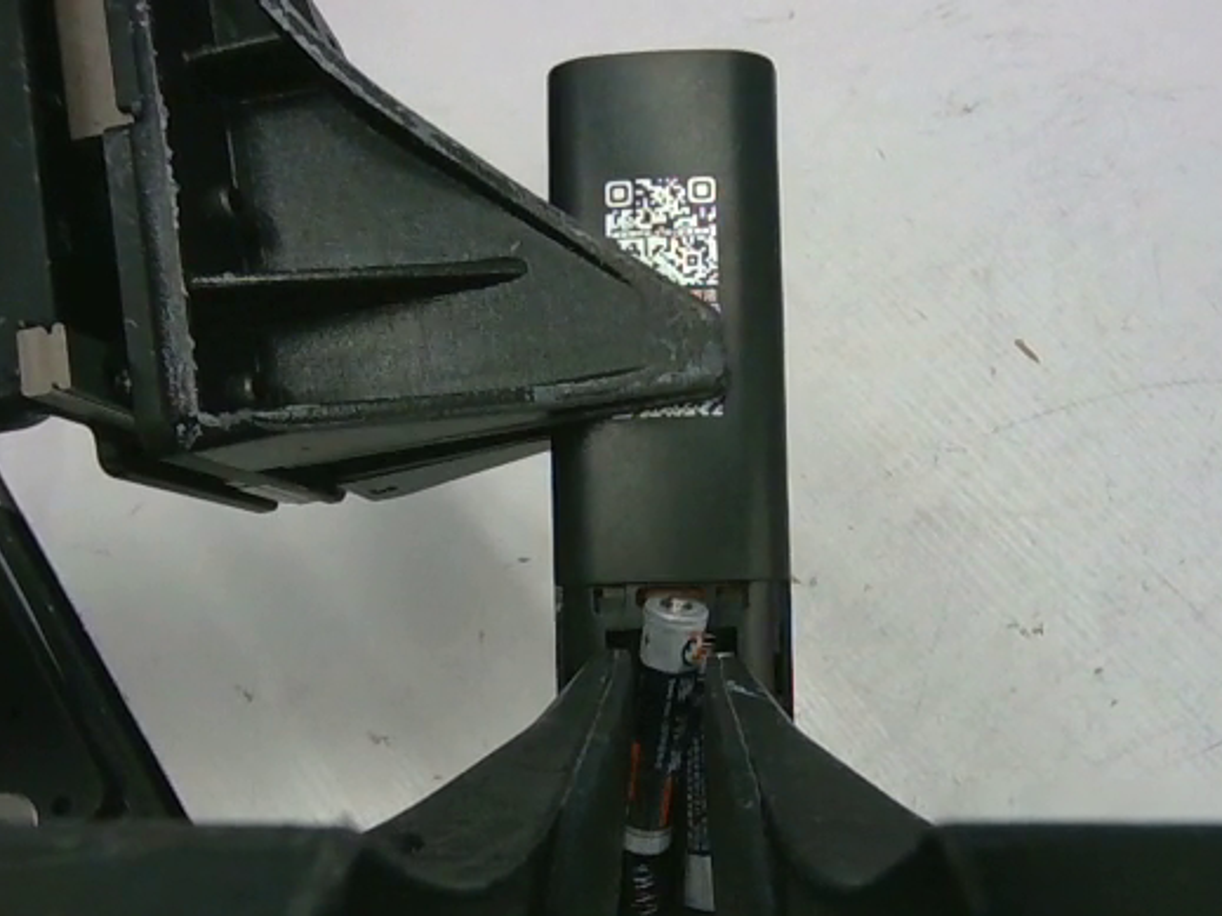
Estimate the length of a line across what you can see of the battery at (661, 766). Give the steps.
Real size ≈ 5.1 cm
Endpoints: (648, 915), (678, 596)
Size in pixels = √((678 − 648)² + (915 − 596)²) = 320 px
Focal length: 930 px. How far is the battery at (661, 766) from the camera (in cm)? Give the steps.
Distance = focal length × real size ÷ size in pixels = 930 × 5.1 ÷ 320 = 14.8 cm
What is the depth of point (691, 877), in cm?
14.7
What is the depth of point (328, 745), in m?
0.319
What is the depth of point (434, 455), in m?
0.165
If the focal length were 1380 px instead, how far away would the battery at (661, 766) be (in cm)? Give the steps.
Distance = focal length × real size ÷ size in pixels = 1380 × 5.1 ÷ 320 = 22.0 cm
